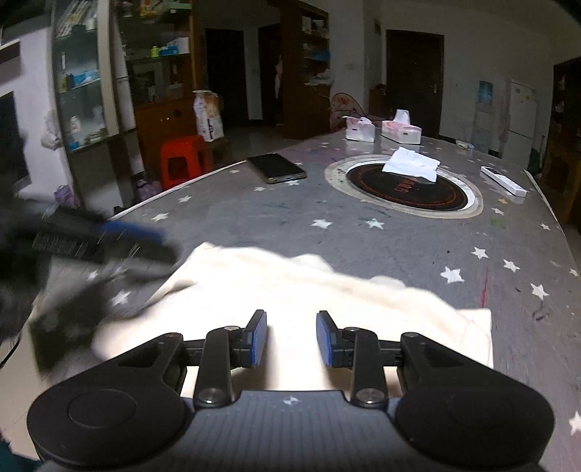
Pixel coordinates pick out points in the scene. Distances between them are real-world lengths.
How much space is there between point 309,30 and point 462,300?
4.181 metres

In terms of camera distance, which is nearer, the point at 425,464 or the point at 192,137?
the point at 425,464

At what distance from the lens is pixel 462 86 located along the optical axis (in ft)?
10.250

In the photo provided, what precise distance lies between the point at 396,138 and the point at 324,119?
351.4 cm

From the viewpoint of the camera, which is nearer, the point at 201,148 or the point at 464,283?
the point at 464,283

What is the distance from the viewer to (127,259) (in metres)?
0.152

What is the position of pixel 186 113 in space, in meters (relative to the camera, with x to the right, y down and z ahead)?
(-0.875, -1.171, 1.957)

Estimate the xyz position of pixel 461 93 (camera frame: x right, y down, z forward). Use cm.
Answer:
(280.9, -258.7, 319.9)

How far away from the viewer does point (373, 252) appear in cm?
27.9

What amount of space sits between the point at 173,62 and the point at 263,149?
1642mm

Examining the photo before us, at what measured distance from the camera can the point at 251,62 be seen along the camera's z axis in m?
3.993

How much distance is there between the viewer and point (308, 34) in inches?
114.99

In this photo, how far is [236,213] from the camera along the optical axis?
36.0cm

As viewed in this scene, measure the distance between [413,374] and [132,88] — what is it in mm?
2372

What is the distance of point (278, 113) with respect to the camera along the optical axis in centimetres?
389.5

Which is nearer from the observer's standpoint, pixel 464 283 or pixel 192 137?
pixel 464 283

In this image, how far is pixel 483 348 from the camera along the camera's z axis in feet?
0.454
